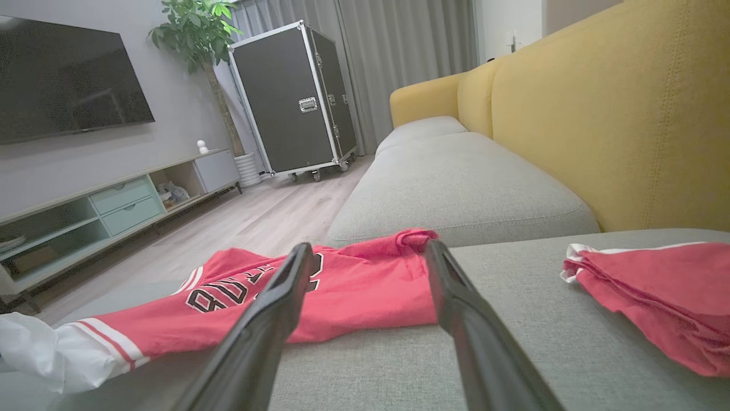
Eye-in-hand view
### How far does the black wheeled case at [291, 96] lie from the point of view of this shot? Measure in m. No need to be exact.
About 2.4 m.

### Distance of the jersey at [319, 290] from the lens? Measure in m. No need to be exact.
About 0.3 m.

### whats closer to the camera the yellow backrest at [599, 125] or the point at [218, 111]
The yellow backrest at [599, 125].

### does the point at [297, 380] sit closer to the lens than the point at [171, 79] does
Yes.

